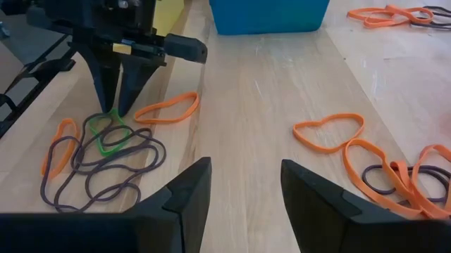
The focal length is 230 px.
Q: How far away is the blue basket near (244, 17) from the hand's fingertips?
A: 0.307 meters.
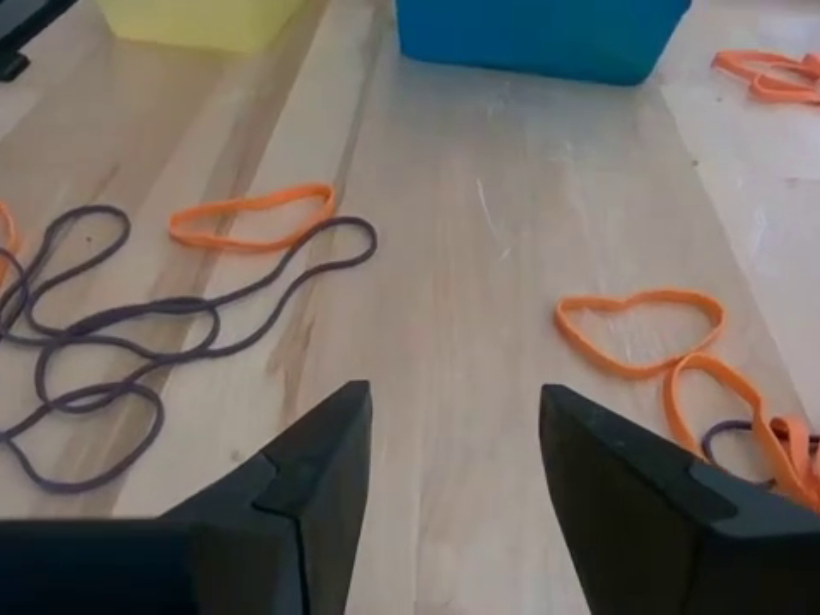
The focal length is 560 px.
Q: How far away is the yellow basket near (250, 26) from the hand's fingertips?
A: 0.335 meters.
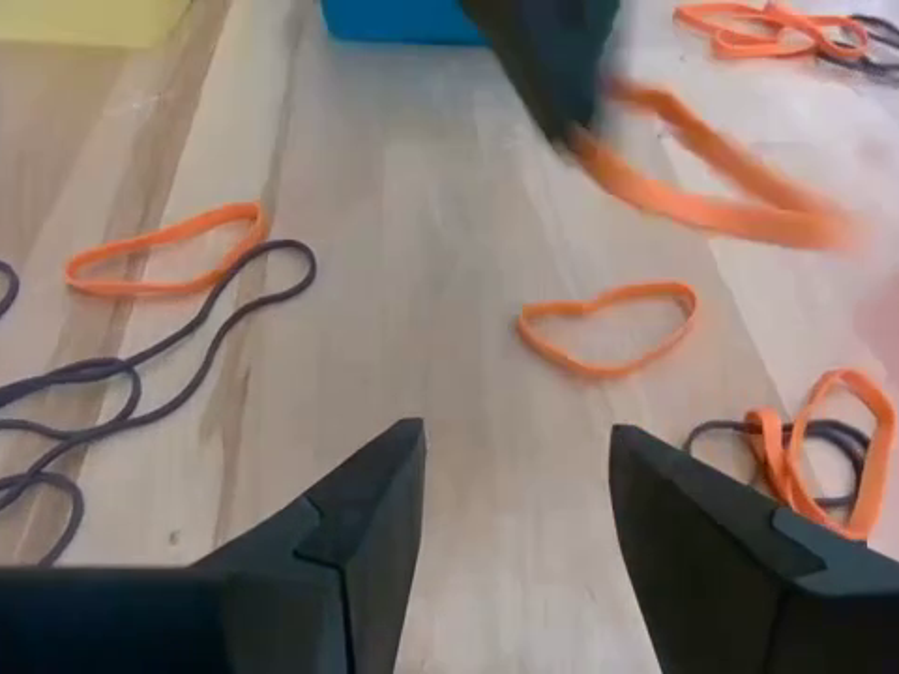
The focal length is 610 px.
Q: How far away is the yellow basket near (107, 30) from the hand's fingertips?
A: 0.352 meters.
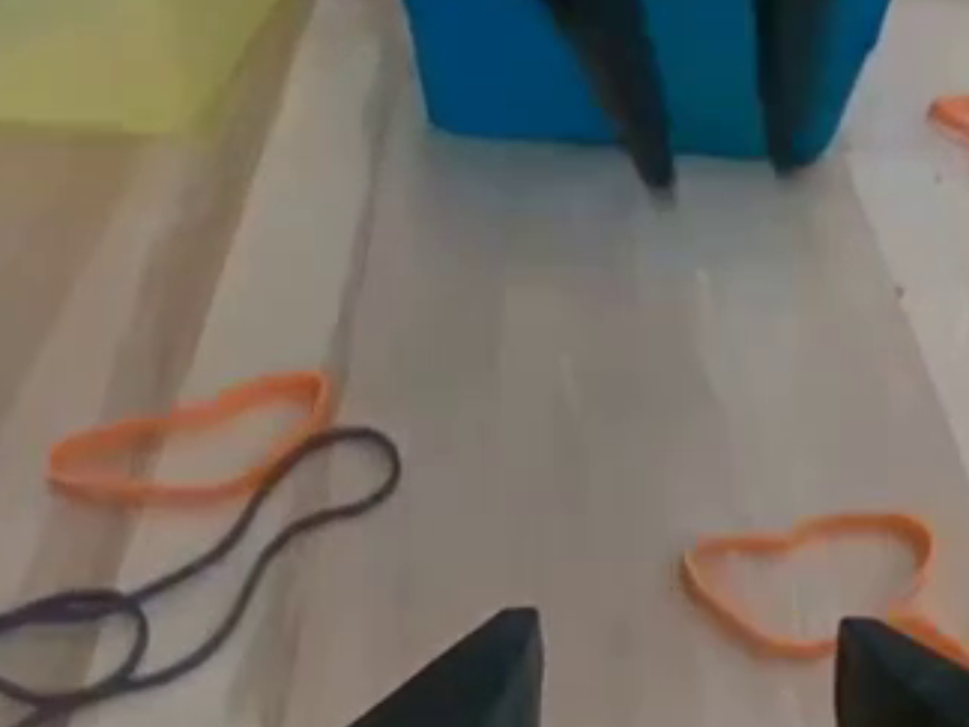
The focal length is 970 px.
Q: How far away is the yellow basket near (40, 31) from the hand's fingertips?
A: 0.360 meters.
